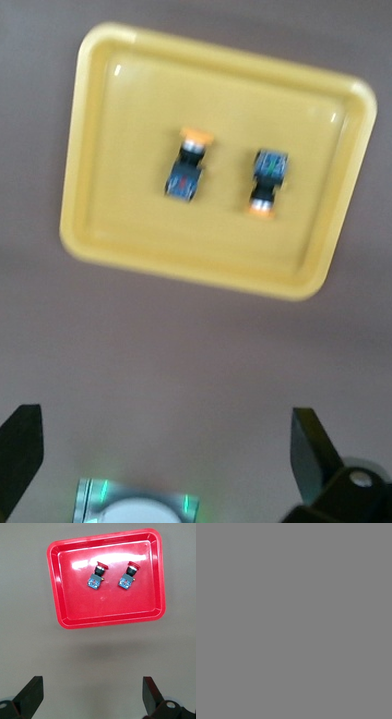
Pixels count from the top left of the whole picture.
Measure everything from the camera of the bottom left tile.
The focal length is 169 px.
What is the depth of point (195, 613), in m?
0.532
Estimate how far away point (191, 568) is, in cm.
50.8
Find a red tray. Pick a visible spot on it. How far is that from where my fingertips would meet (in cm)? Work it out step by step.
Where the fingertips would meet: pixel (93, 680), depth ~ 16.4 cm
Red tray: pixel (107, 616), depth ~ 54.0 cm
Ahead = object depth - fingertip depth = 54.0 - 16.4 = 37.6 cm
Right of the fingertips ~ 2.1 cm
Down from the fingertips ~ -6.1 cm
Distance = sqrt(ahead**2 + right**2 + down**2) = sqrt(37.6**2 + 2.1**2 + (-6.1)**2) = 38.1 cm
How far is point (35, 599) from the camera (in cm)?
54.1
